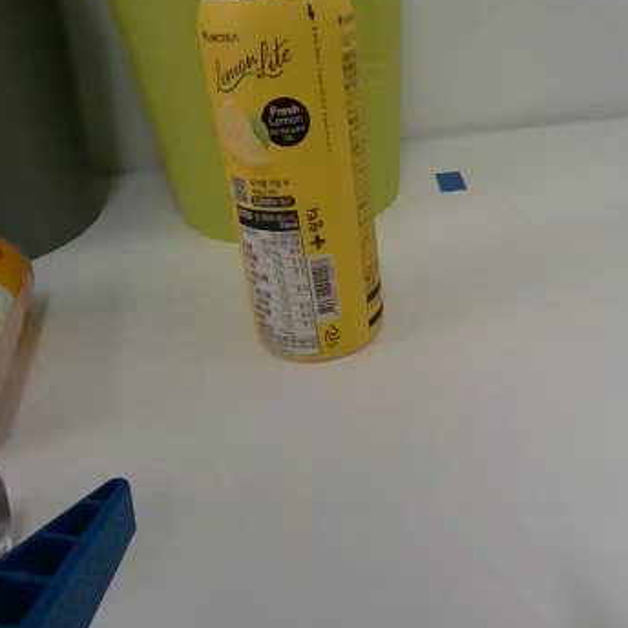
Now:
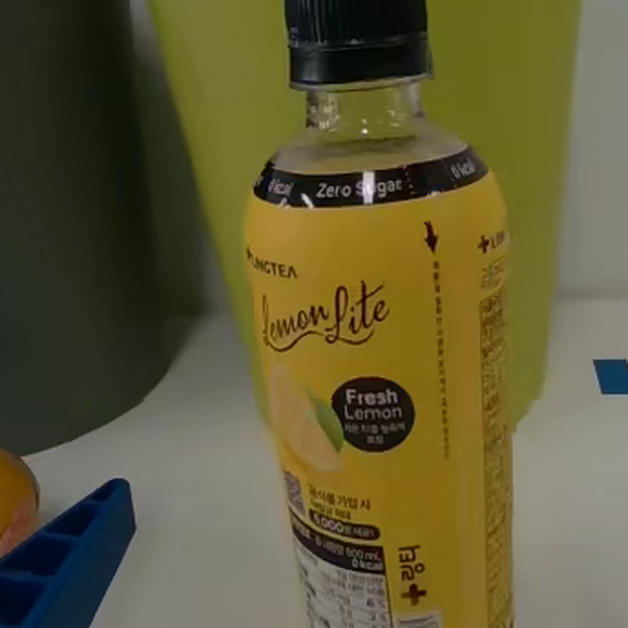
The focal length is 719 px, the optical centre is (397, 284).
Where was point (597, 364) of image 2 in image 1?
[438, 176]
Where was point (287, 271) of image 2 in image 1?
[231, 37]
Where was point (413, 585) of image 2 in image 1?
[316, 235]
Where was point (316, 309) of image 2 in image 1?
[250, 57]
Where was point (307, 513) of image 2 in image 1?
[249, 200]
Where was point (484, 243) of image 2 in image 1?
[340, 19]
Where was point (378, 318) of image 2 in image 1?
[285, 60]
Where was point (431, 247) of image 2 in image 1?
[311, 18]
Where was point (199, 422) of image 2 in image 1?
[138, 238]
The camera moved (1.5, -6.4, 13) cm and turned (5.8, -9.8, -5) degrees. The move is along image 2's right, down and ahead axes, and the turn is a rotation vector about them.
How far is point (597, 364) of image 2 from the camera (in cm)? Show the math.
Match in image 1: (438, 176)
Lens distortion: small
Without the rotation = (438, 176) rotated by (-5.8, 9.8, 5) degrees = (569, 257)
Shift in y = 257 - 364 = -107 px
Pixels from centre = 257 - 284 = -27 px
Depth = (focal length * move down - pixels from centre * move ahead) / shift = (719 * (-6.4) - (-27) * 13) / (-107) = (-4601.6 - (-351)) / (-107) = -4250.6 / (-107) = 39.7 cm
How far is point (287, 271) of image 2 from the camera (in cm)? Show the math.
Match in image 1: (231, 37)
Lens distortion: small
Without the rotation = (231, 37) rotated by (-5.8, 9.8, 5) degrees = (377, 113)
Shift in y = 113 - 271 = -158 px
Pixels from centre = 113 - 284 = -171 px
Depth = (focal length * move down - pixels from centre * move ahead) / shift = (719 * (-6.4) - (-171) * 13) / (-158) = (-4601.6 - (-2223)) / (-158) = -2378.6 / (-158) = 15.1 cm
